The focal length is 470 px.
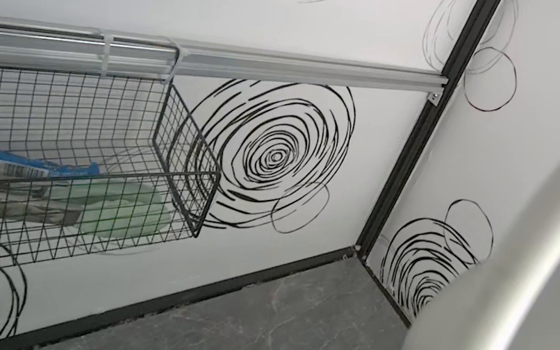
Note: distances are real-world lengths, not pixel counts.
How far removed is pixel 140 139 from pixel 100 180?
14.4cm

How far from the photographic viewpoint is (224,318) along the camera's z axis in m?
0.860

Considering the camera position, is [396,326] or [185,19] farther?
[396,326]

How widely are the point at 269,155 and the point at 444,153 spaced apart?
359mm

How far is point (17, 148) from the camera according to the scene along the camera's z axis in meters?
0.586

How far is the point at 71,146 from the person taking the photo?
0.610 m

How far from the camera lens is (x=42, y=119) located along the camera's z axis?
57.5 cm

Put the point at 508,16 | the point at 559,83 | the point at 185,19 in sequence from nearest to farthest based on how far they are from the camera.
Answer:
1. the point at 185,19
2. the point at 559,83
3. the point at 508,16

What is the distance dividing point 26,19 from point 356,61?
42.2 centimetres

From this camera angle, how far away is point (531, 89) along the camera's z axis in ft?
2.384

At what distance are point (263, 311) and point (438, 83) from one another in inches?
19.65

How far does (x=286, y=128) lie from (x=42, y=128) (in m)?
0.326

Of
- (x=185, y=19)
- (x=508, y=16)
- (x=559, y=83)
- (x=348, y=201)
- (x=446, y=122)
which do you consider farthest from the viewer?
(x=348, y=201)

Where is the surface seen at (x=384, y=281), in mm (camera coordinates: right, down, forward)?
(243, 227, 1075)

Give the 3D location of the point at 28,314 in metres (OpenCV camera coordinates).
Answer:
(-0.321, 0.169, 0.787)

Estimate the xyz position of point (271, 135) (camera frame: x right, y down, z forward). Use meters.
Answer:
(-0.007, -0.062, 0.779)

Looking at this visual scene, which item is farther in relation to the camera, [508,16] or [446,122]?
[446,122]

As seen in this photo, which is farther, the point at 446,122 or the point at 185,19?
the point at 446,122

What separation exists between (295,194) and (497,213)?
14.83 inches

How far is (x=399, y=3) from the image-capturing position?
2.317ft

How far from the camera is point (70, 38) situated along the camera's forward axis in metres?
0.524

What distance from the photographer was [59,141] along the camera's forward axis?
1.969ft

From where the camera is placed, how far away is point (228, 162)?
2.551ft
